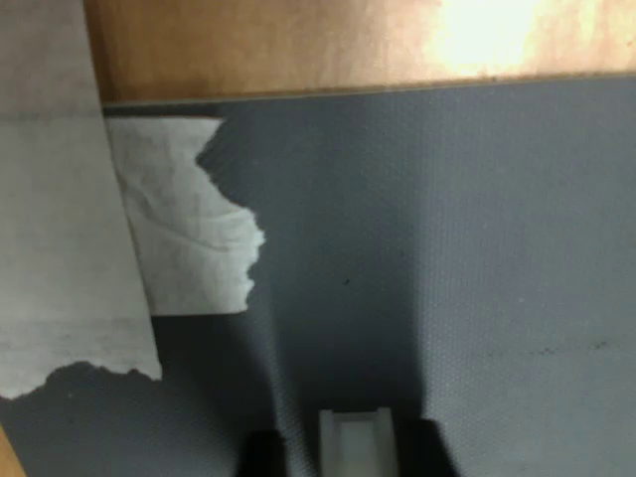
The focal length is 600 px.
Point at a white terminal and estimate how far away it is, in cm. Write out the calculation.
Pixel: (355, 442)
Edge pixels: (319, 443), (396, 442)
Span in the image = sqrt((396 - 319)**2 + (443 - 442)**2) = 77 px
True span ~ 1.2 cm
Depth = focal length * true span / span in the image = 600 * 1.2 / 77 = 9.4 cm
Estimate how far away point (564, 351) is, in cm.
9.6
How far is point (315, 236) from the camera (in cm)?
8.3
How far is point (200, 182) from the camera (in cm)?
7.8
